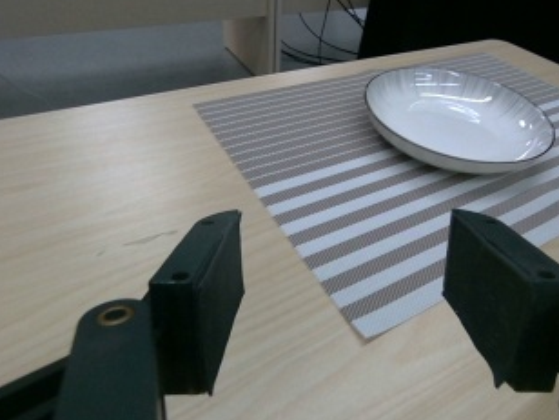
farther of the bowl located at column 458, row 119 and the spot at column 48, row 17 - the spot at column 48, row 17
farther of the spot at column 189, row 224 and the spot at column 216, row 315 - the spot at column 189, row 224
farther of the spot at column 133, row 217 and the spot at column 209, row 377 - the spot at column 133, row 217
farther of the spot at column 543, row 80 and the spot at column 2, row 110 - the spot at column 2, row 110
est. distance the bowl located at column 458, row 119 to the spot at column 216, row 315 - 40.8 cm
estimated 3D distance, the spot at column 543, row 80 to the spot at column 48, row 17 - 145.1 cm
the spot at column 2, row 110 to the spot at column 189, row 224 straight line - 172.3 cm
